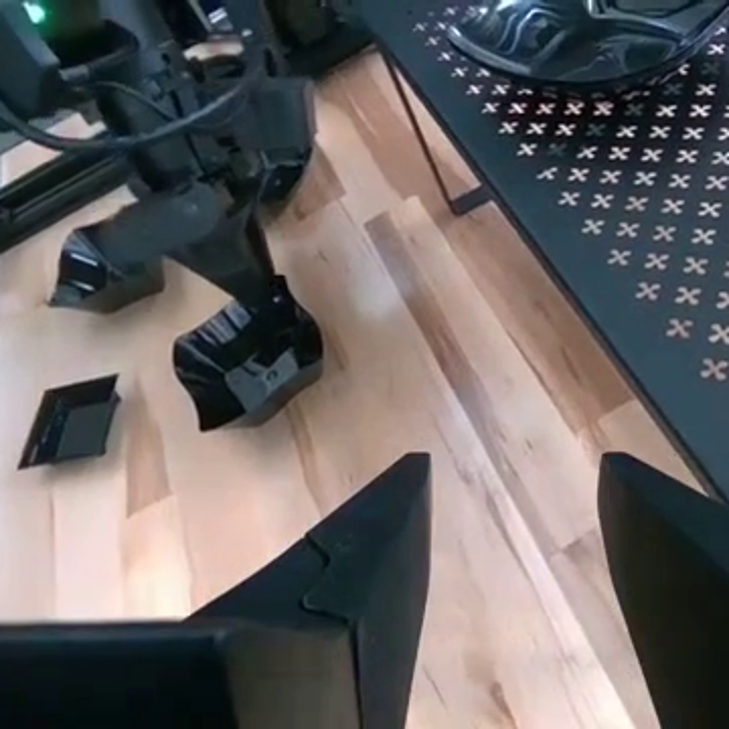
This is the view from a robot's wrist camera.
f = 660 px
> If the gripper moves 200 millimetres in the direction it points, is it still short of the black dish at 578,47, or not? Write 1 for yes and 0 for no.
0
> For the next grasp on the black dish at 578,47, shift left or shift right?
Right, as far as I can tell.
